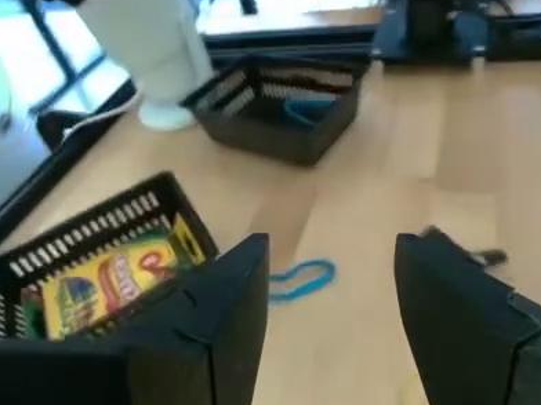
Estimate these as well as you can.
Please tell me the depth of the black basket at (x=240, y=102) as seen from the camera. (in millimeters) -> about 496 mm
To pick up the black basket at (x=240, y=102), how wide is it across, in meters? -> about 0.165 m
